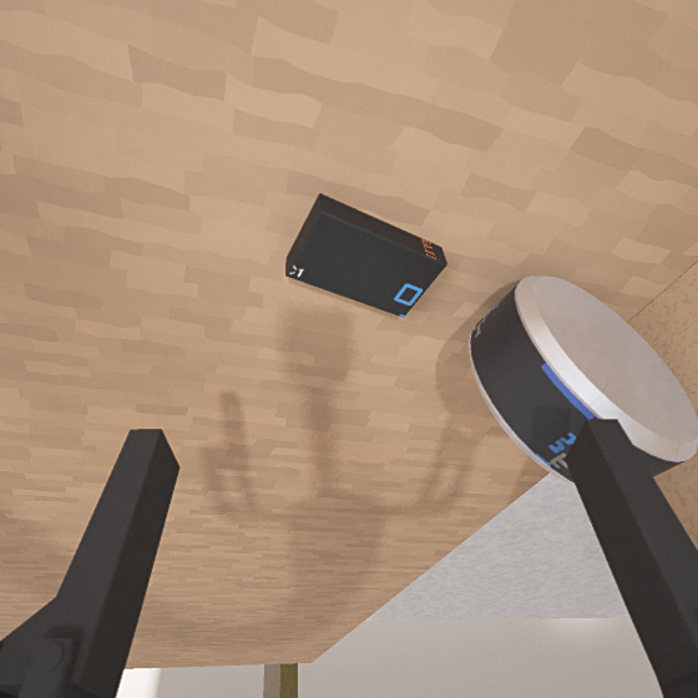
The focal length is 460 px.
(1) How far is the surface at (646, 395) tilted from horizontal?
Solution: About 90°
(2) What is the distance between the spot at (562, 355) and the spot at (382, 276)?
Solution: About 6.9 centimetres
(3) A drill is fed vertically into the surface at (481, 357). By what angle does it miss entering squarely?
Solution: About 87°
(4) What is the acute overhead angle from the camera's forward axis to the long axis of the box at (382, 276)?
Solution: About 58°
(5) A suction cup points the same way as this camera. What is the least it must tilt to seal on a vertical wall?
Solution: About 42°
